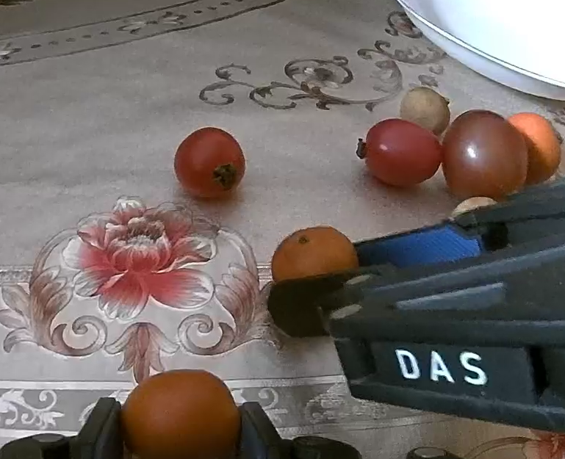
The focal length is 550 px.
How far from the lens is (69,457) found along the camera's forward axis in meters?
0.101

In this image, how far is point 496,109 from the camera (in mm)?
303

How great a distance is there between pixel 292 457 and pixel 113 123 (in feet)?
0.630

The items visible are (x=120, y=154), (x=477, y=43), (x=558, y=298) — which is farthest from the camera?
(x=477, y=43)

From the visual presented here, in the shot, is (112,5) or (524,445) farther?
(112,5)

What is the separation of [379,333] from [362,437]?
0.082m

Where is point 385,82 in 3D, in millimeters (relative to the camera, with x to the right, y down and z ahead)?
(61, -84, 305)

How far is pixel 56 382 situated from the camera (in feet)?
0.532

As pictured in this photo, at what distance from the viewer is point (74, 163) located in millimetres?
230

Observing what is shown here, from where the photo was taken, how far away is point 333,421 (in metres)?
0.170

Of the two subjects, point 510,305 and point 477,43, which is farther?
point 477,43

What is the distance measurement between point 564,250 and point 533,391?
0.94 inches

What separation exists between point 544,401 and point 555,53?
1.146 feet

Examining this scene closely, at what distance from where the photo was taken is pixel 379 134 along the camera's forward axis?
23.7 centimetres

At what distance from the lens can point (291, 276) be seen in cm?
18.3

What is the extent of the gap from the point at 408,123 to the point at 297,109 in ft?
0.204

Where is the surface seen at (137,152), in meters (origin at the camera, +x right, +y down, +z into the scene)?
(-0.065, -0.036, 0.240)

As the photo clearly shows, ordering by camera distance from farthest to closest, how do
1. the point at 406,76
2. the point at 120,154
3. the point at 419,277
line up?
the point at 406,76
the point at 120,154
the point at 419,277

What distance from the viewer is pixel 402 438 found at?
0.557ft

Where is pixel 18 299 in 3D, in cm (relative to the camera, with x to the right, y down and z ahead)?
(-9.5, 2.4, 18.0)

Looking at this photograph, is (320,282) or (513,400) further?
(320,282)

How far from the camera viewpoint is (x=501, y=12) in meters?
0.373

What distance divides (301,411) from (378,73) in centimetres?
21.0
